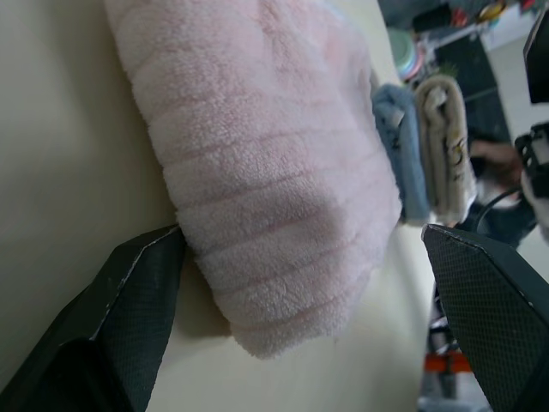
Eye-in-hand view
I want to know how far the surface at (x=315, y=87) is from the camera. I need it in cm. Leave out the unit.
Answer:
11.9
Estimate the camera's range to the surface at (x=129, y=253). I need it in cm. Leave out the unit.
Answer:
7.1
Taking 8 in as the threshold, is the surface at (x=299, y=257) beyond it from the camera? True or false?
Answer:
False
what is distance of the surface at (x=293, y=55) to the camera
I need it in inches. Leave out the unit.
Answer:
4.5
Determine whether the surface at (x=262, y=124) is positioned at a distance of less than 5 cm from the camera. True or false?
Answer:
False
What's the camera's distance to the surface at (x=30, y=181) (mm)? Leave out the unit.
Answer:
67
